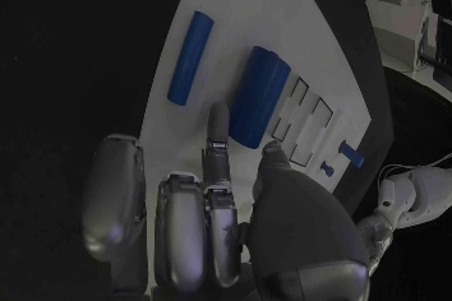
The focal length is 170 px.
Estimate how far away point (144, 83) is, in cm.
10.6
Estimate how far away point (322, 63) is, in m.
0.171
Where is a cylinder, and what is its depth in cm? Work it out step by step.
Position in the image: (257, 95)
Opposite edges: (237, 90), (274, 105)
Apparent span = √((274 − 237)² + (105 − 90)²) = 40 px
True span ≈ 3.0 cm
Distance = focal length × true span / apparent span = 170 × 3.0 / 40 = 12.8 cm
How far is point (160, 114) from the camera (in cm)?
11.8
